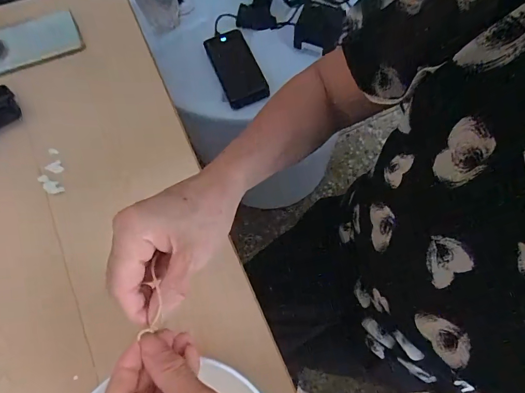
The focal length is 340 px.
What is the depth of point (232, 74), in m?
0.61
